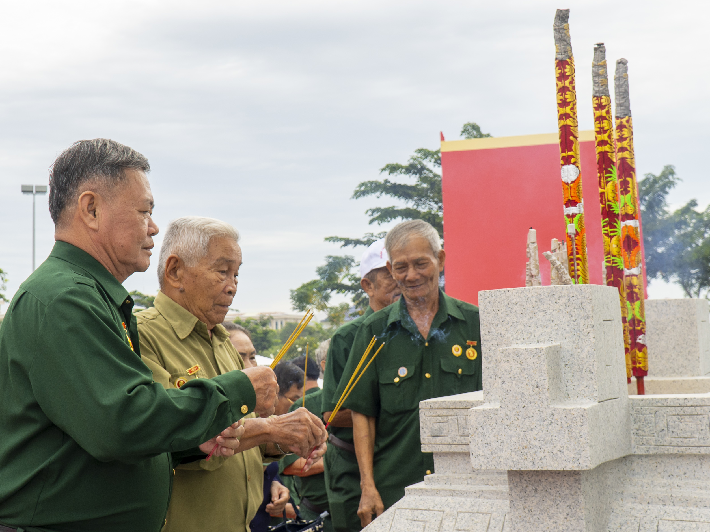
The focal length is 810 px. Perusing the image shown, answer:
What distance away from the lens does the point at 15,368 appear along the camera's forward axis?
190 centimetres

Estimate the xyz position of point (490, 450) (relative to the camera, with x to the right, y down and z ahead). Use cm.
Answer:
(42, 57, 251)

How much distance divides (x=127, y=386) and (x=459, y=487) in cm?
170

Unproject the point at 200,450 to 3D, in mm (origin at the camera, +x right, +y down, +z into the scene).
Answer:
(-442, 527, 2345)

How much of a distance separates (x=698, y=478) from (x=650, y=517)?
0.21 m

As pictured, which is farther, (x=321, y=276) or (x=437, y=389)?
(x=321, y=276)

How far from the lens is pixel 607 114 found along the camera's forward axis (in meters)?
3.42

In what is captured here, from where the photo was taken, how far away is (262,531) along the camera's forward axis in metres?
3.81

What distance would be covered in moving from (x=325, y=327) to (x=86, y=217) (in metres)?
23.5

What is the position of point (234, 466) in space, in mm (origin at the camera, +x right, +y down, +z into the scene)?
(-388, 648, 2647)

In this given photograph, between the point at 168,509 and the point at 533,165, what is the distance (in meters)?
4.91

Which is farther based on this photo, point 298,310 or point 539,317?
point 298,310

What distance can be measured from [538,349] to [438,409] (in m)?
0.76

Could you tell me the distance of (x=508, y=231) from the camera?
6685 mm

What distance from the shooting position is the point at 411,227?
360cm

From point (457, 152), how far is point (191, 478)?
4.91 meters

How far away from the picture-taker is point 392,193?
23.8 m

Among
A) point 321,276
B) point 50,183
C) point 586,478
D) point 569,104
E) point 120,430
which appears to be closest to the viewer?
point 120,430

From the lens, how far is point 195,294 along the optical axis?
2714 millimetres

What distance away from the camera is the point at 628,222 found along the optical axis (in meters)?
3.69

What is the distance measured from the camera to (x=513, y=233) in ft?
21.9

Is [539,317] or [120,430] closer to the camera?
[120,430]

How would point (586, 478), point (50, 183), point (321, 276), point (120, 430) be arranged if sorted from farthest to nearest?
point (321, 276) → point (586, 478) → point (50, 183) → point (120, 430)
